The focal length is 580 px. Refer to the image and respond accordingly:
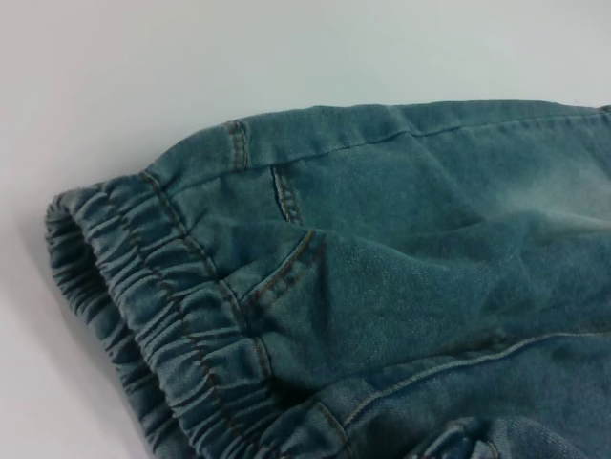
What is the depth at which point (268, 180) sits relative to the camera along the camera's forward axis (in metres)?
0.29

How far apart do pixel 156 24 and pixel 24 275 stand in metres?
0.19

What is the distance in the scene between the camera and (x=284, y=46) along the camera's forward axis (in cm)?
39.5

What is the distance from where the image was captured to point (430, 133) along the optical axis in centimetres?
37.7

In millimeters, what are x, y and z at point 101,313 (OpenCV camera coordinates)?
(-75, 31, 222)

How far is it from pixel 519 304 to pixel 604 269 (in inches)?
2.86

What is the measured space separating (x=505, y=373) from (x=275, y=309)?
0.433 feet

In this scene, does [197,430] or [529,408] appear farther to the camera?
[529,408]

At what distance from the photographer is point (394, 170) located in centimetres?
34.3

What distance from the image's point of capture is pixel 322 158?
0.32m

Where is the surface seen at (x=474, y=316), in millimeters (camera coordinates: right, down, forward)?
(84, 41, 280)

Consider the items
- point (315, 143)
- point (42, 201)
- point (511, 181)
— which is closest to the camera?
point (42, 201)

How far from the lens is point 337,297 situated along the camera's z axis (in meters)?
0.25

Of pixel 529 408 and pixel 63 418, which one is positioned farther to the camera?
pixel 529 408

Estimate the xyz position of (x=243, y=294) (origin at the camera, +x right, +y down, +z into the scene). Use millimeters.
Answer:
(-23, 25, 237)

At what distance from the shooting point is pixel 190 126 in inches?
12.48

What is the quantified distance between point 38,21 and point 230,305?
0.20m

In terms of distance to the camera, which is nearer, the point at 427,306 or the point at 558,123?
the point at 427,306

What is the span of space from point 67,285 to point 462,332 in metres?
0.18

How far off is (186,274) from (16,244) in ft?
0.24

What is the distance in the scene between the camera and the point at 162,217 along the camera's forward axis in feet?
0.79

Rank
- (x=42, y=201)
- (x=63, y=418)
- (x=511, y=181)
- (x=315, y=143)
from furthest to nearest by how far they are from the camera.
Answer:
(x=511, y=181) → (x=315, y=143) → (x=42, y=201) → (x=63, y=418)

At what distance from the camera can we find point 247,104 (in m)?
0.35
